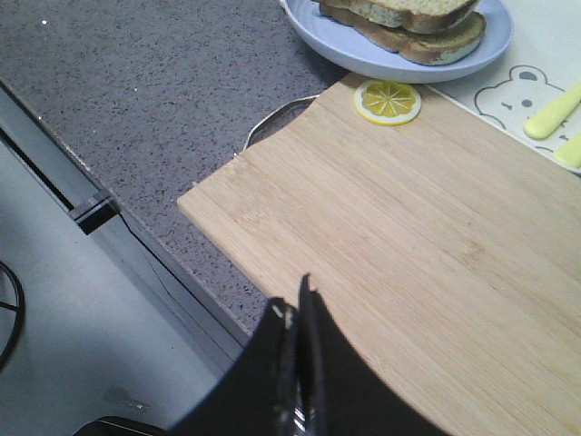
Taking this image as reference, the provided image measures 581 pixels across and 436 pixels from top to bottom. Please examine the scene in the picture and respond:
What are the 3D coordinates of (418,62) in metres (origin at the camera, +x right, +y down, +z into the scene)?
(0.121, -0.133, 0.413)

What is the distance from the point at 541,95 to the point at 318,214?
25.7 centimetres

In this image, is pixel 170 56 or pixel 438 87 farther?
pixel 170 56

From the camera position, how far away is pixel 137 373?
3.420ft

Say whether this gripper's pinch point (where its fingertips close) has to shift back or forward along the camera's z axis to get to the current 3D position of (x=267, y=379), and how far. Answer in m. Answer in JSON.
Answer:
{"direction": "back", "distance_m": 0.041}

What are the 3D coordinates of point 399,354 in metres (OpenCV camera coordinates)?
(0.070, 0.092, 0.280)

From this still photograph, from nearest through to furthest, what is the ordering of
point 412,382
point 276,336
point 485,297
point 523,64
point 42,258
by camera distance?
1. point 276,336
2. point 412,382
3. point 485,297
4. point 523,64
5. point 42,258

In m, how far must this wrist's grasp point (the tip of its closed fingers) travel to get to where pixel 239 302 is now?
0.206

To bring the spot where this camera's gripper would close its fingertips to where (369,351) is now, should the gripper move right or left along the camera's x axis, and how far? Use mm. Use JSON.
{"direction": "right", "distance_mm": 49}

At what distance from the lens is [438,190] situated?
1.142 ft

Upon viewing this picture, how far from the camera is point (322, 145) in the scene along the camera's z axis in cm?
37.3

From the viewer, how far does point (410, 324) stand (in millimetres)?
290

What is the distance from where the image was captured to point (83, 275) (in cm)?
116.8

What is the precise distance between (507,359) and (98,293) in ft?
3.503

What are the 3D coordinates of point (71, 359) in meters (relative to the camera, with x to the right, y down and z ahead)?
(-0.507, 0.355, 1.058)

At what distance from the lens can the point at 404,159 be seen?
0.365m

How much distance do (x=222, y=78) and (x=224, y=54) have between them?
36 millimetres

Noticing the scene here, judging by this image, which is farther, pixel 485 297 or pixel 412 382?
pixel 485 297

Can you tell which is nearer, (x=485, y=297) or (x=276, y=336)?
(x=276, y=336)

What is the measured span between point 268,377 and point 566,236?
0.322 meters

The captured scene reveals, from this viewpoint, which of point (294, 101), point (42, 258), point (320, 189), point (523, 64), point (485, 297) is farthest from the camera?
point (42, 258)

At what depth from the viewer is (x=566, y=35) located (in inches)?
18.61

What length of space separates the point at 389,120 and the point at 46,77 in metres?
0.333

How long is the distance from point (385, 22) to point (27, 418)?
3.580 ft

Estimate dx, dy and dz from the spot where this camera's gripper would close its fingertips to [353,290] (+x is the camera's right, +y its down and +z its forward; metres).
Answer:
(0.042, 0.024, 0.187)

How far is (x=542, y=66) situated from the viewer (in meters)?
0.446

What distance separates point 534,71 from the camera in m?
0.442
